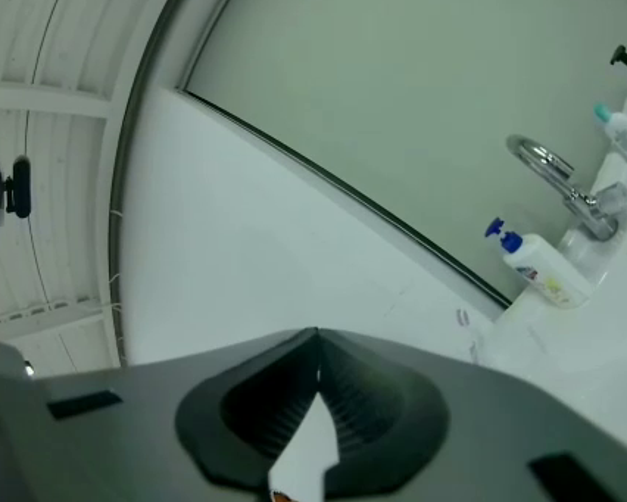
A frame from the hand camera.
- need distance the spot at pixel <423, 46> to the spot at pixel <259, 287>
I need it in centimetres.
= 86.0
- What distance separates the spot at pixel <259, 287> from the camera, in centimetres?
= 67.1
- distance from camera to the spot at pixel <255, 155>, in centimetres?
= 58.3
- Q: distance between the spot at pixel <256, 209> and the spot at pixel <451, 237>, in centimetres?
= 53.9
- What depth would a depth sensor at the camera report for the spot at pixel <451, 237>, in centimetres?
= 53.3
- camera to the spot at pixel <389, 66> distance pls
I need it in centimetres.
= 49.4
